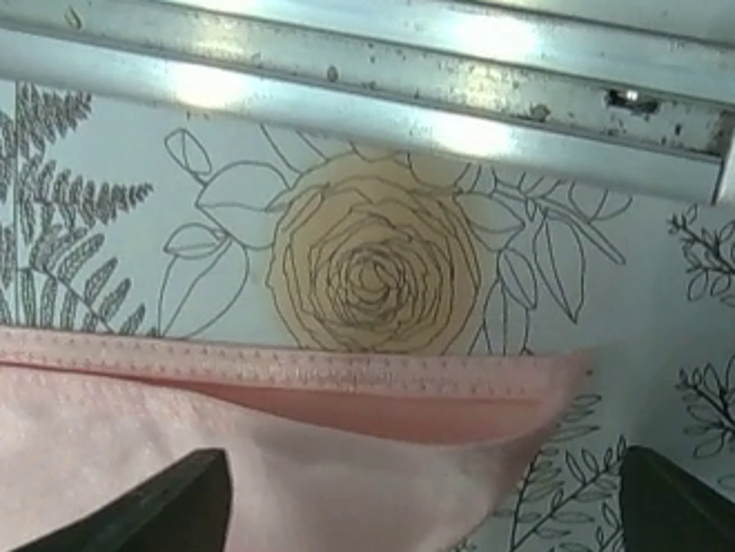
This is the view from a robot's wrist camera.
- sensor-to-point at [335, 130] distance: 7 inches.
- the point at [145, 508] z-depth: 4 inches.
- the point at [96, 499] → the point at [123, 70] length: 3 inches.
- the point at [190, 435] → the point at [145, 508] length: 2 inches.
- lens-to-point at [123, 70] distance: 7 inches.
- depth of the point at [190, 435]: 7 inches.
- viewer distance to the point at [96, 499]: 7 inches.
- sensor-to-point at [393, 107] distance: 7 inches.
